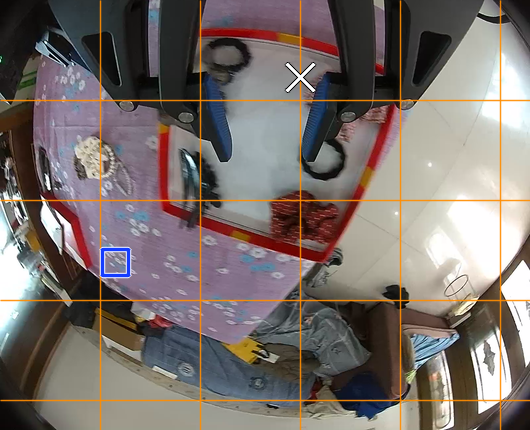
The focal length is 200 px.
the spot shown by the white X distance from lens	19.1 centimetres
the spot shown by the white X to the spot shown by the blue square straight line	63.7 centimetres
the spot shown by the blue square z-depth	46.7 centimetres
